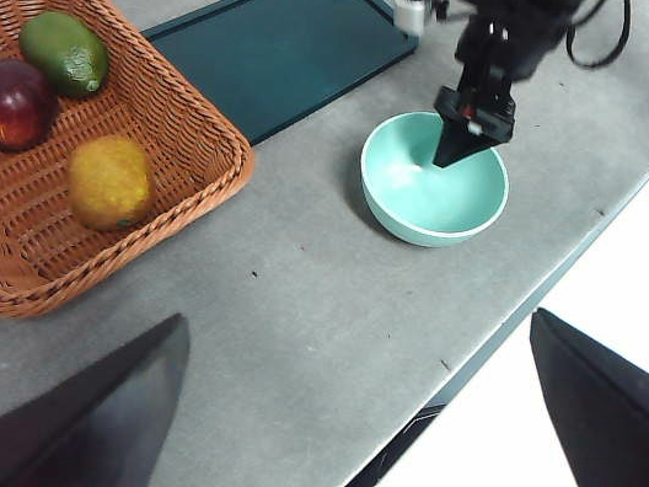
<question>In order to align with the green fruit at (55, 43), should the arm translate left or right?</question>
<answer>left</answer>
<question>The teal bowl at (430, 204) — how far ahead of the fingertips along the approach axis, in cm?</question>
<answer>34.5</answer>
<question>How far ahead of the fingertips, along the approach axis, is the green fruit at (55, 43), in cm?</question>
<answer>34.2</answer>
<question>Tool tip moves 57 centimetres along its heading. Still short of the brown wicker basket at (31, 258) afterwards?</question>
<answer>no</answer>
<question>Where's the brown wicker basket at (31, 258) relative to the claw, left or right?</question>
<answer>left</answer>
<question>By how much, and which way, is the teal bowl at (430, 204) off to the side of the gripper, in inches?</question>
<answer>right 2.3</answer>
